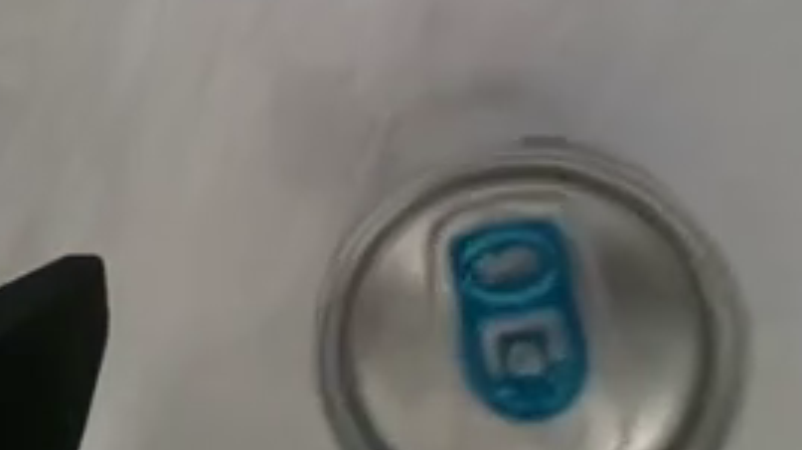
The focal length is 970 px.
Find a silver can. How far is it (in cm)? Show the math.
Pixel: (529, 302)
Endpoints: (341, 446), (720, 257)
Size in pixels = sqrt((720 - 341)**2 + (446 - 257)**2) = 424 px
Physical size ~ 11.5 cm
Distance from the camera = focal length * physical size / size in pixels = 970 * 11.5 / 424 = 26.3 cm
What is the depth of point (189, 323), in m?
0.271
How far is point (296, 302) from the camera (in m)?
0.267
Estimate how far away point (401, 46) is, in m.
0.256
